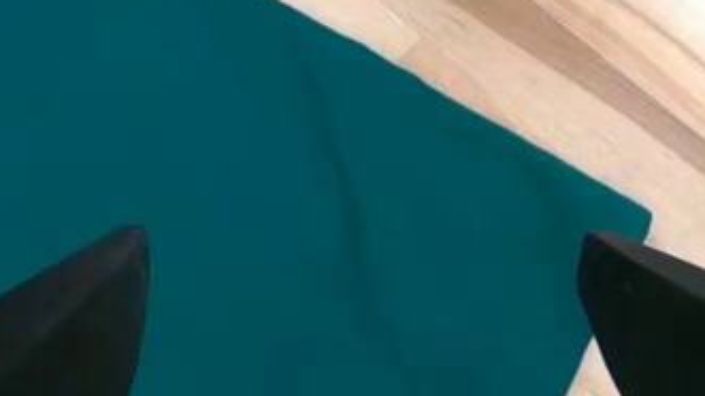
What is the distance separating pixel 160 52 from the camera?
0.973ft

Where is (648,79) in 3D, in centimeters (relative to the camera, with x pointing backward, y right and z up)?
(-30.8, 12.8, 5.2)

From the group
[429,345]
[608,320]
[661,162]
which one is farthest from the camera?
[661,162]

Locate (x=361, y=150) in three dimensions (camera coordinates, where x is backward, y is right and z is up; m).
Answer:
(-0.293, 0.003, 0.021)

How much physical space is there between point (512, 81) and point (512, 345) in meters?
0.111

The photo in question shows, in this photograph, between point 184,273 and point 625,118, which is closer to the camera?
point 184,273

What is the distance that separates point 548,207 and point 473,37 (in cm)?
8.1

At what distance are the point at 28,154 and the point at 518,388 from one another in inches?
8.78

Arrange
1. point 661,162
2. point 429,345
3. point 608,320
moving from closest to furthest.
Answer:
point 608,320
point 429,345
point 661,162

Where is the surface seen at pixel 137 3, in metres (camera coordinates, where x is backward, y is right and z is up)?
(-0.300, -0.097, 0.088)

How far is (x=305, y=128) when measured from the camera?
0.964 feet

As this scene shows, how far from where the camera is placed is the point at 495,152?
0.297m

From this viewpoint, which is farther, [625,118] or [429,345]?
[625,118]

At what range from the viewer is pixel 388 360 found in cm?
28.0

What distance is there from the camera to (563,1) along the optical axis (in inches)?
12.29

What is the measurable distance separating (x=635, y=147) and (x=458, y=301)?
0.101 meters

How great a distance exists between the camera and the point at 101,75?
0.294 meters

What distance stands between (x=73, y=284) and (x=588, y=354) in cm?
24.7

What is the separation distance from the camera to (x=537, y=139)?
30.2cm

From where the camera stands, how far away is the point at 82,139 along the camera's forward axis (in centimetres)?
28.9

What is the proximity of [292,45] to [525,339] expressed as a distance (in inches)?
6.08

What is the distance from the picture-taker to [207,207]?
0.287 m

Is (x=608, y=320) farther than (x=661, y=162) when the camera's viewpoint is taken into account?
No
